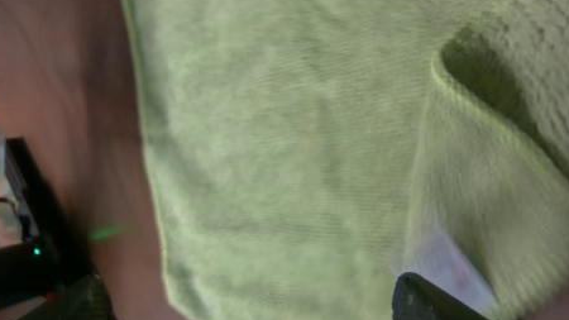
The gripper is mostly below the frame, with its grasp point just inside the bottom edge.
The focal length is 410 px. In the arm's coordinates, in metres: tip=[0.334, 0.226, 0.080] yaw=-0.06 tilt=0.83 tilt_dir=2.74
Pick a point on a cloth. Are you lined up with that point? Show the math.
Cloth: at (393, 75)
Going straight down, the gripper lands at: (411, 221)
Error right in the picture: about -0.013 m
Error up in the picture: about 0.054 m
Picture right, in the arm's axes = (cos(yaw), sin(yaw)) = (cos(-0.06), sin(-0.06)) = (0.998, -0.060)
Picture up, in the arm's axes = (-sin(yaw), cos(yaw)) = (0.060, 0.998)
Move = error right * picture right + error up * picture up = -0.013 * (0.998, -0.060) + 0.054 * (0.060, 0.998) = (-0.010, 0.055) m
Goal = tip + move = (0.334, 0.226) + (-0.010, 0.055) = (0.324, 0.281) m
Length of the move = sqrt((-0.010)^2 + 0.055^2) = 0.056 m
Lined up (within 0.02 m)? 0.056 >= 0.02, so no
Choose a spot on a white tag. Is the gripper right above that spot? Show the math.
White tag: at (441, 264)
Going straight down, the gripper lands at: (411, 221)
Error right in the picture: about 0.014 m
Error up in the picture: about -0.012 m
Picture right, in the arm's axes = (cos(yaw), sin(yaw)) = (cos(-0.06), sin(-0.06)) = (0.998, -0.060)
Picture up, in the arm's axes = (-sin(yaw), cos(yaw)) = (0.060, 0.998)
Move = error right * picture right + error up * picture up = 0.014 * (0.998, -0.060) + (-0.012) * (0.060, 0.998) = (0.013, -0.013) m
Goal = tip + move = (0.334, 0.226) + (0.013, -0.013) = (0.347, 0.213) m
Length of the move = sqrt(0.013^2 + (-0.013)^2) = 0.018 m
Lined up (within 0.02 m)? 0.018 < 0.02, so yes
